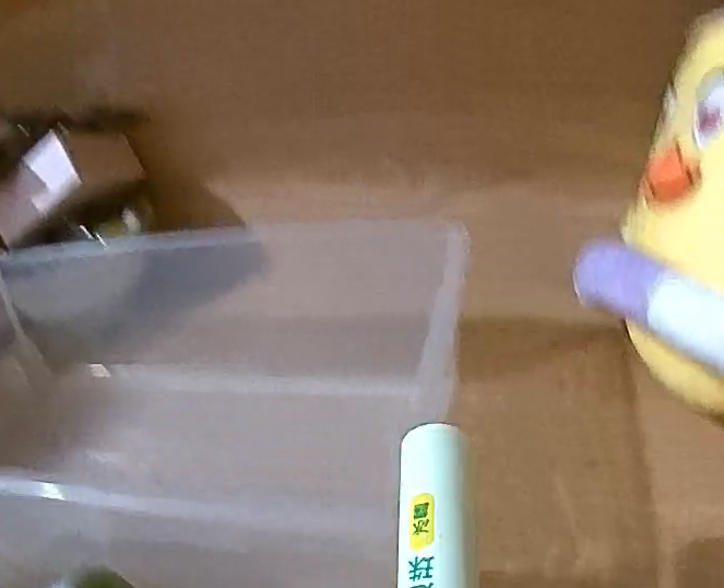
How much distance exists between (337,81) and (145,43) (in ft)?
0.41

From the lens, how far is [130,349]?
342mm

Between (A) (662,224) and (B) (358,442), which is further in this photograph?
(B) (358,442)

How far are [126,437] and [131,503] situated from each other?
0.15 m

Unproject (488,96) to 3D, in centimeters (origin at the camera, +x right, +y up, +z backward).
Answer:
(6.6, 11.0, -35.6)

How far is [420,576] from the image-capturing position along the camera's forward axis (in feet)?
0.36

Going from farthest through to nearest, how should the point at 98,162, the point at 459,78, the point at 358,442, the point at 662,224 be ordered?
1. the point at 98,162
2. the point at 459,78
3. the point at 358,442
4. the point at 662,224

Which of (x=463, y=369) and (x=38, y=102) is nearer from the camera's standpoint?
(x=463, y=369)

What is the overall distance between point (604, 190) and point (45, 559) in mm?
325

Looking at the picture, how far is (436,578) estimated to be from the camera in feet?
0.35

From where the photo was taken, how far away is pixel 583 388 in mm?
293

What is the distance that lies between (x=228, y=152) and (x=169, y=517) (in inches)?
11.52

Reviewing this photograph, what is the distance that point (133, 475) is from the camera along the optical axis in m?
0.28

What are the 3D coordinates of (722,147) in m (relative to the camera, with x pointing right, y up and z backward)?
(0.124, 0.059, -0.213)

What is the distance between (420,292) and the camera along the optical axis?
0.955ft

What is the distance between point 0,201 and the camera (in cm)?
37.3

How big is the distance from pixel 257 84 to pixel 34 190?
142mm

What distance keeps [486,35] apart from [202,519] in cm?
28.8

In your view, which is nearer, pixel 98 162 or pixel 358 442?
pixel 358 442

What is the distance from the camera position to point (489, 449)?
0.867 ft

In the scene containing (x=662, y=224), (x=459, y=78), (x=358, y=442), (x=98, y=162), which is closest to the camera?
(x=662, y=224)

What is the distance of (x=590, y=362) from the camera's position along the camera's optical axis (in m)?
0.31

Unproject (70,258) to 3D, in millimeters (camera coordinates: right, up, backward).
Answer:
(-146, 24, -319)
